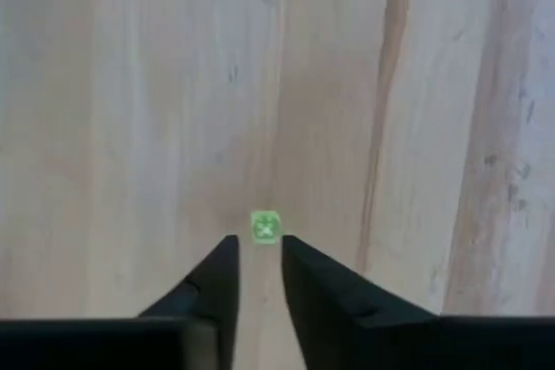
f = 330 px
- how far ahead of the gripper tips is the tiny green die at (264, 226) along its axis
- roughly 55 millimeters
